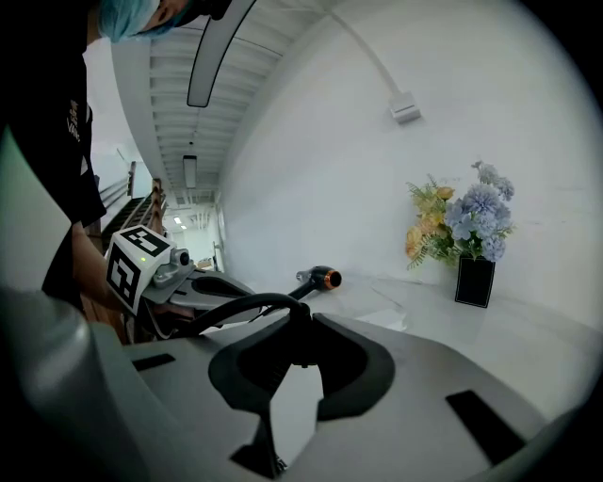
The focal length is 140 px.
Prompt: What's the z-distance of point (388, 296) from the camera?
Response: 0.38m

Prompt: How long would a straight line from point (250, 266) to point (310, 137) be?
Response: 1.58m

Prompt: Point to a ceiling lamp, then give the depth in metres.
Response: (192, 171), 1.98m

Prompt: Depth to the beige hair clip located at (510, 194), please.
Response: I can't spot any beige hair clip.

